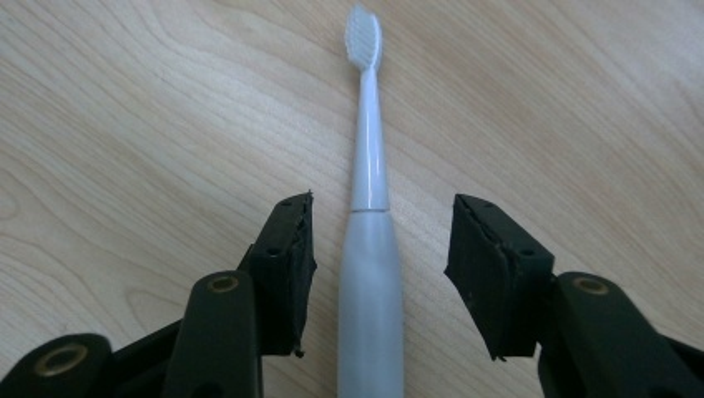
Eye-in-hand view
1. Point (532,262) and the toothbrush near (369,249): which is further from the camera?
the toothbrush near (369,249)
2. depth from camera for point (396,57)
approximately 15.9 cm
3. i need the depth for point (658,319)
approximately 16.1 cm
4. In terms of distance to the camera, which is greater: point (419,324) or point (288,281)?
point (419,324)
